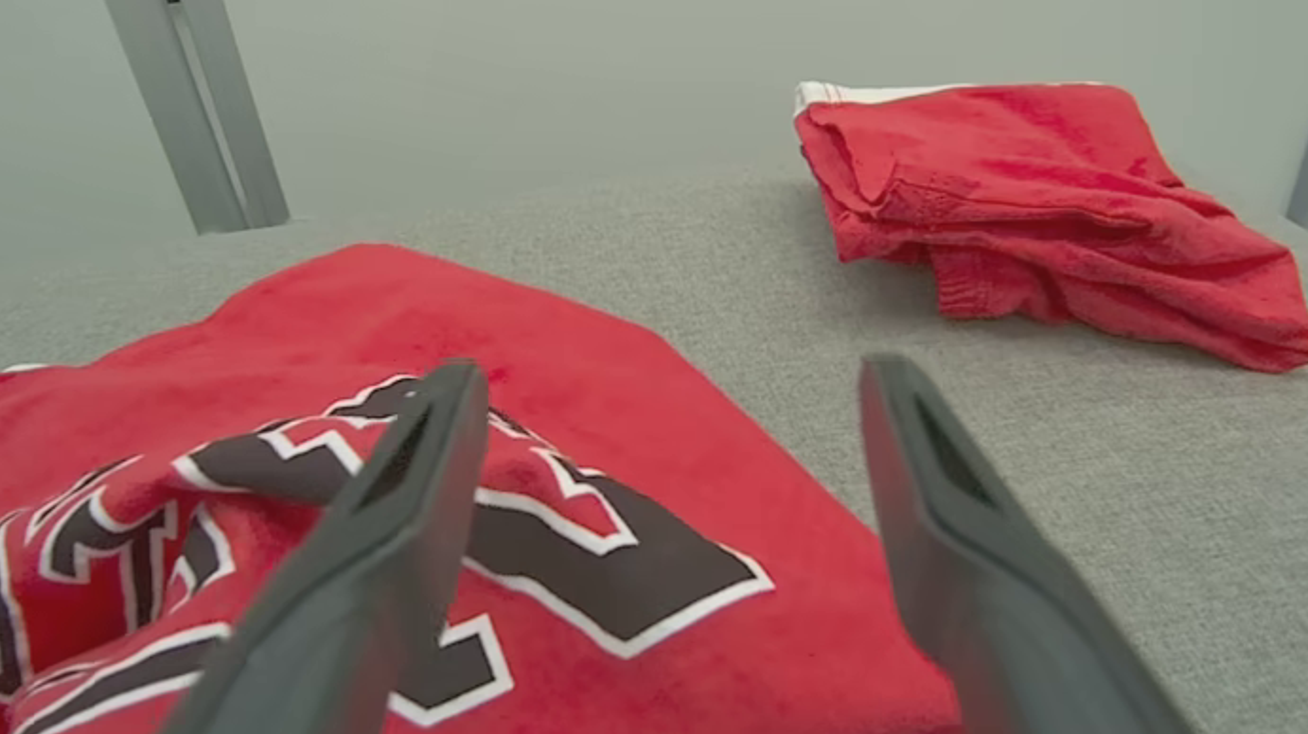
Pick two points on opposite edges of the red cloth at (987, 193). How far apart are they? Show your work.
Real size ~ 16.1 cm
Edge pixels: (809, 163), (1277, 244)
Size in pixels = sqrt((1277 - 809)**2 + (244 - 163)**2) = 475 px
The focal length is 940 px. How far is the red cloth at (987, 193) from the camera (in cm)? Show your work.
Depth = focal length * real size / size in pixels = 940 * 16.1 / 475 = 31.9 cm
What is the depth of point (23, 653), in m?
0.18
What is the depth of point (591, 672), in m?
0.15
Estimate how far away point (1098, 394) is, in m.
0.29
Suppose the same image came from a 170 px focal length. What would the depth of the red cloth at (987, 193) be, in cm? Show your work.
Depth = focal length * real size / size in pixels = 170 * 16.1 / 475 = 5.8 cm
